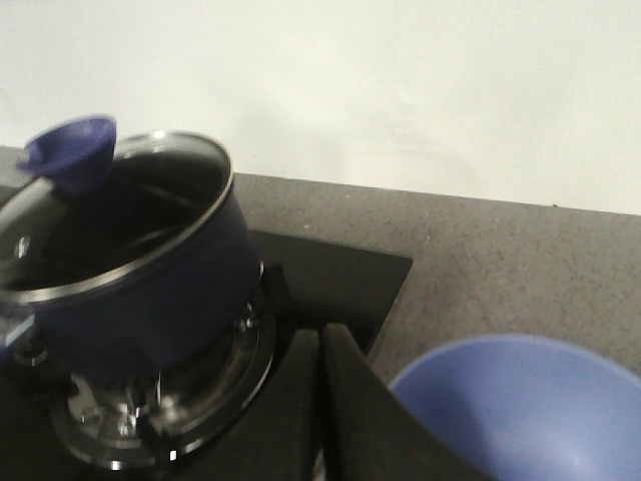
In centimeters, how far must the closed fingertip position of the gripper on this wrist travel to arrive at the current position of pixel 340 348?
1.9

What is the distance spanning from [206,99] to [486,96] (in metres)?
0.313

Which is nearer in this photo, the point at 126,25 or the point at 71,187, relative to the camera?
the point at 71,187

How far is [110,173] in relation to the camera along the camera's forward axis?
31.0cm

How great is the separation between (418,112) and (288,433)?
432 millimetres

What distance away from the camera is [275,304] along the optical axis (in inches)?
15.54

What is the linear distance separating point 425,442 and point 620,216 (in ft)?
1.465

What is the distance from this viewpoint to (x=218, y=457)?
66 mm

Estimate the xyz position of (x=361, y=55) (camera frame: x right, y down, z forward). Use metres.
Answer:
(0.034, -0.162, 0.457)

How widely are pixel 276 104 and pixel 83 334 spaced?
0.340m

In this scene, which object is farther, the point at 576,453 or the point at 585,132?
the point at 585,132

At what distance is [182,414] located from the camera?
34.1 centimetres

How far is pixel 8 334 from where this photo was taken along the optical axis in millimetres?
249

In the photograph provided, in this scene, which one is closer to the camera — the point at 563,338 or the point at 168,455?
the point at 168,455

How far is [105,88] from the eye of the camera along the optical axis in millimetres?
632

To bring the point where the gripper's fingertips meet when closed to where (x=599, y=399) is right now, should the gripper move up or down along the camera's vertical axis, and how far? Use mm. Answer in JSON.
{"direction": "down", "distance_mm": 55}

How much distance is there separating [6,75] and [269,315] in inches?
23.17

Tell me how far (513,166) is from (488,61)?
4.11 inches

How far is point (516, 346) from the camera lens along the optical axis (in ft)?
0.901

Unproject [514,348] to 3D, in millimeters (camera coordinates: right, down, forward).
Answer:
(106, 66, 276)

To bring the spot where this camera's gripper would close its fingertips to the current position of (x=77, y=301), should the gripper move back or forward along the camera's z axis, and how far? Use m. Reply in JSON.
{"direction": "forward", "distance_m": 0.128}

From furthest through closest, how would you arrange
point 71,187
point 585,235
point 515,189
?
point 515,189 → point 585,235 → point 71,187

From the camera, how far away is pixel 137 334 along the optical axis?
275mm

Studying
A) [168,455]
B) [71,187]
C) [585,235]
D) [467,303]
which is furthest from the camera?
[585,235]

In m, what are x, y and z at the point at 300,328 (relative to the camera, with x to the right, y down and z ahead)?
(-0.019, 0.080, 0.398)

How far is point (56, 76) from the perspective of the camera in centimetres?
65.9

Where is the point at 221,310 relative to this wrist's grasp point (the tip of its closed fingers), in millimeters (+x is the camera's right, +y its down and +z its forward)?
(-65, 18, 190)
